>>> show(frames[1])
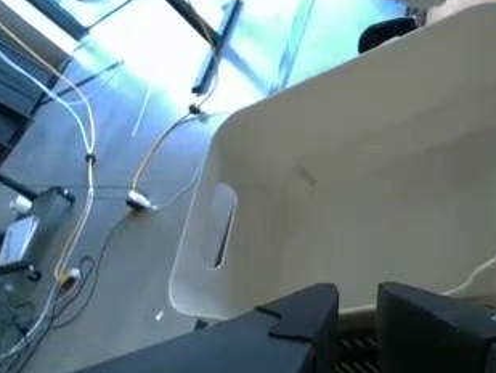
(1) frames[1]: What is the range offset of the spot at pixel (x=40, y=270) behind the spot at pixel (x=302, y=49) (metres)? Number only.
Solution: 0.50
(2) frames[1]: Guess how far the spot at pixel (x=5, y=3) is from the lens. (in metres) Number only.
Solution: 4.02
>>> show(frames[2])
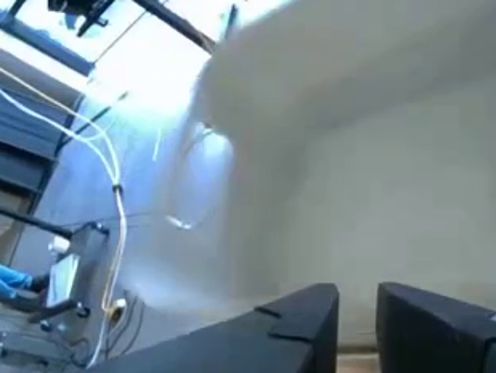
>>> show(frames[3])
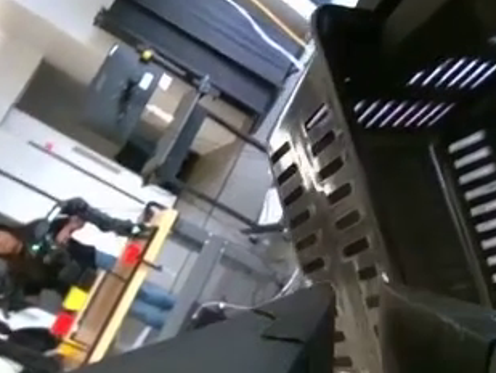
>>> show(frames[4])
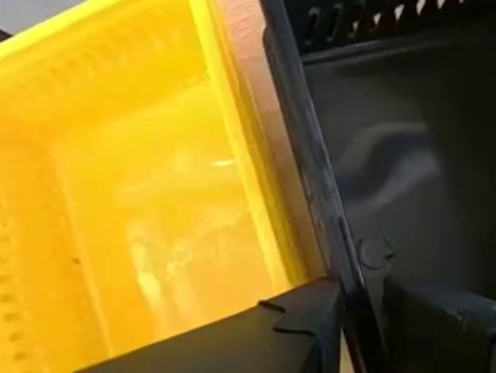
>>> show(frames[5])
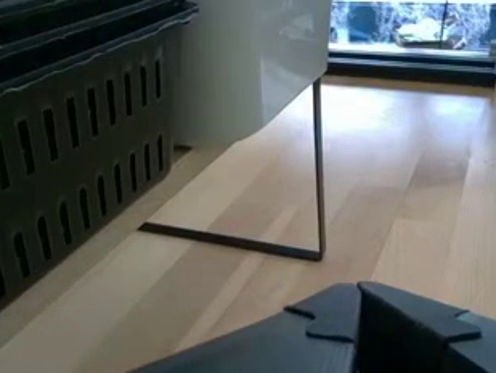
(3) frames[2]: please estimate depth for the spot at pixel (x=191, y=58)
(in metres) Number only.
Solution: 3.14
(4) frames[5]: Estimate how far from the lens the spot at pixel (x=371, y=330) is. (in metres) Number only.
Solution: 0.09
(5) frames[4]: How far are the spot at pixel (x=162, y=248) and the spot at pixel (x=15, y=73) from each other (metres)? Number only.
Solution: 0.09
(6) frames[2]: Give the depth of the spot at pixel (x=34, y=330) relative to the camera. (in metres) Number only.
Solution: 2.96
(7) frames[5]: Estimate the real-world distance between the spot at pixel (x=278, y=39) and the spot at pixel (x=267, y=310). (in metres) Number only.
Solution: 0.19
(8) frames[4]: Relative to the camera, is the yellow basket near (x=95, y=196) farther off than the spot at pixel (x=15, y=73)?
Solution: Yes.
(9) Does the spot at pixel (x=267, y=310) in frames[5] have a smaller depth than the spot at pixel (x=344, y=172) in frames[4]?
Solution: No.
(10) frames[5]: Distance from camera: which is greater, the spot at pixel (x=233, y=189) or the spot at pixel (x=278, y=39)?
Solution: spot at pixel (x=233, y=189)
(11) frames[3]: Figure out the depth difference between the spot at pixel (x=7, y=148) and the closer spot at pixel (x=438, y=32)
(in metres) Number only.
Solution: 4.16
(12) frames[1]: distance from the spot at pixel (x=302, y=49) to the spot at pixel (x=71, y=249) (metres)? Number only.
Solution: 1.51
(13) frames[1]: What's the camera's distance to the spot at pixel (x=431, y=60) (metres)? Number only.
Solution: 0.30
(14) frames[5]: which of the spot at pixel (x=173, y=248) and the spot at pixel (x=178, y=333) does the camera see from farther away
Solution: spot at pixel (x=173, y=248)
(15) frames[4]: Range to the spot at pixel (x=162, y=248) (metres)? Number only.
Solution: 0.23
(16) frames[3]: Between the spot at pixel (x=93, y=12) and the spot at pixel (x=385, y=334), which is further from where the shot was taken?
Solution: spot at pixel (x=93, y=12)
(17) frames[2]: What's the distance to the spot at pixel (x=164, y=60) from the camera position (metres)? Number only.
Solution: 3.49
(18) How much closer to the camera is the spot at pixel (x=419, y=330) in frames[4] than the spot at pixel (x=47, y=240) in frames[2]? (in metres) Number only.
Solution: 3.48
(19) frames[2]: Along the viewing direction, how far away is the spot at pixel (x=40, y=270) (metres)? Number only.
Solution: 3.38
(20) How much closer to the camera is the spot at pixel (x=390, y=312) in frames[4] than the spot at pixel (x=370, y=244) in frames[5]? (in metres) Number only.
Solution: 0.31
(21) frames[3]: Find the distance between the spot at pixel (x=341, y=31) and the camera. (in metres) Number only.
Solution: 0.16
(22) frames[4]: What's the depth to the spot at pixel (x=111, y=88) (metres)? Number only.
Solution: 0.22
